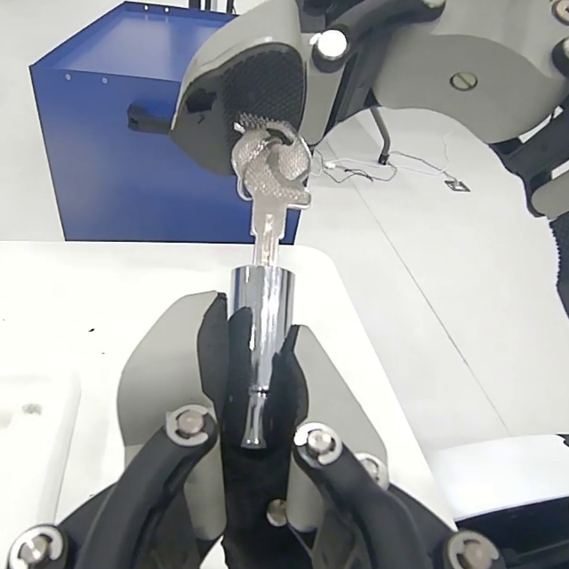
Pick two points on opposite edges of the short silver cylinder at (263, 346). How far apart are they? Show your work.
Actual span: about 5.0 cm
Edge pixels: (263, 266), (263, 448)
Apparent span = 448 - 266 = 182 px
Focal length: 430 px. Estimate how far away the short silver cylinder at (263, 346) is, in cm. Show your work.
Depth = focal length * actual span / apparent span = 430 * 5.0 / 182 = 11.8 cm
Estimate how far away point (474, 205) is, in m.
2.344
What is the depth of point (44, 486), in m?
0.348
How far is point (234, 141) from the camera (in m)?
0.139
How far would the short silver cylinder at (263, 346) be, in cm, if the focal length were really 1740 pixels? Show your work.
Depth = focal length * actual span / apparent span = 1740 * 5.0 / 182 = 47.8 cm
